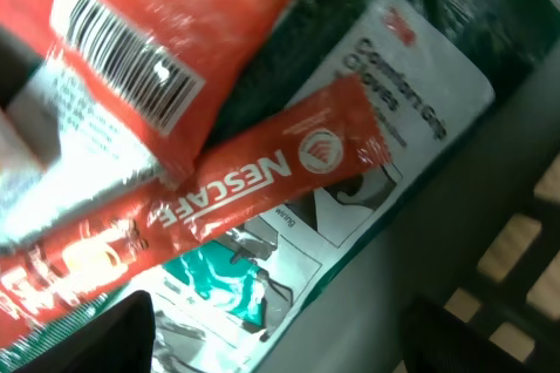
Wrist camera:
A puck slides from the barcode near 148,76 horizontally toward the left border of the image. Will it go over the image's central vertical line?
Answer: no
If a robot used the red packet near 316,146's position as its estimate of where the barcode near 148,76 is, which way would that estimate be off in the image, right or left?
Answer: right
